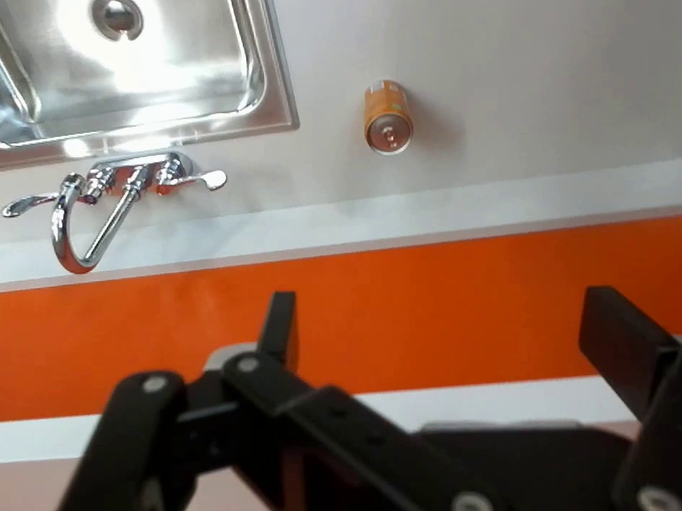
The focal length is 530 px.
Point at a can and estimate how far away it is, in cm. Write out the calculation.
Position in the image: (388, 120)
Edges: (364, 117), (410, 117)
Size in pixels = 410 - 364 = 46 px
Real size: about 5.6 cm
Distance = focal length * real size / size in pixels = 530 * 5.6 / 46 = 64.5 cm
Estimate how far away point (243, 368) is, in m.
0.11
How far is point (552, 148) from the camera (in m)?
0.74
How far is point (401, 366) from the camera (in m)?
0.58
